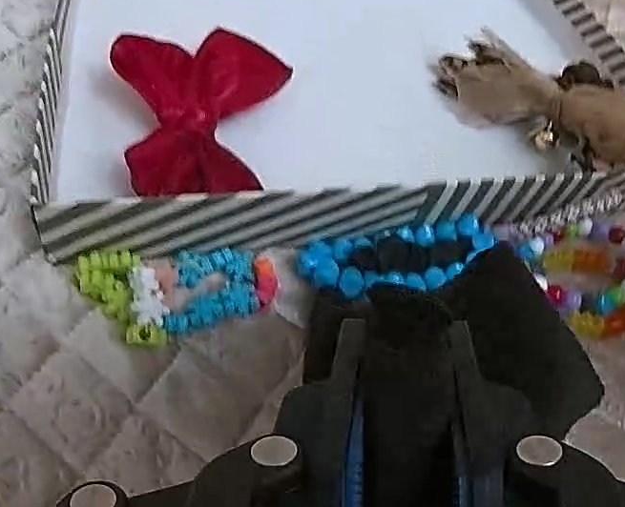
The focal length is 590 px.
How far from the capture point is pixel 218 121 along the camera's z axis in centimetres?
24.7

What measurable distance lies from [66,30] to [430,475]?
0.259 metres

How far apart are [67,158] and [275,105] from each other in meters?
0.102

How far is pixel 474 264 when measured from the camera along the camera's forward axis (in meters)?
0.158

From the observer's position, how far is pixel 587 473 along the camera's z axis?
0.232 ft

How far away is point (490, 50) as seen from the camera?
0.290 m

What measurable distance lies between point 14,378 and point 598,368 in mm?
225

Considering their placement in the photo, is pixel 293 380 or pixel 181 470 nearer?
pixel 181 470

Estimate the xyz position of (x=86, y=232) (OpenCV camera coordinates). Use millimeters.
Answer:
(-79, -6, 195)

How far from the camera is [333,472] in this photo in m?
0.080

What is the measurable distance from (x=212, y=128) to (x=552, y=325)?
0.524 feet

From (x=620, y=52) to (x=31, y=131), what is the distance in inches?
13.48

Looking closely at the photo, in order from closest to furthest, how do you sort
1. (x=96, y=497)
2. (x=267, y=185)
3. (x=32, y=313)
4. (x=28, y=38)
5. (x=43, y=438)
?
(x=96, y=497) → (x=43, y=438) → (x=32, y=313) → (x=267, y=185) → (x=28, y=38)

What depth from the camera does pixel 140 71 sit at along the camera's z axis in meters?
0.233

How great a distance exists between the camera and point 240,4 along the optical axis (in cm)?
32.0

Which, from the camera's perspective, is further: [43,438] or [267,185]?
[267,185]

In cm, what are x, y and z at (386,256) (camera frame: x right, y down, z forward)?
(2.8, 0.1, 22.4)

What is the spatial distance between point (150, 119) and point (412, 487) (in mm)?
212

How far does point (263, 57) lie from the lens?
26.5 cm

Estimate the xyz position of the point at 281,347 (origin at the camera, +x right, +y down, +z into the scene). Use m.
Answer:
(-0.011, 0.033, 0.209)

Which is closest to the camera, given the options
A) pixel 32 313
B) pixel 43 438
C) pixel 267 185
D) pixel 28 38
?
pixel 43 438

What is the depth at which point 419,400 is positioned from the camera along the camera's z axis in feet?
0.323

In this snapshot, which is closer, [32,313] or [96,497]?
[96,497]
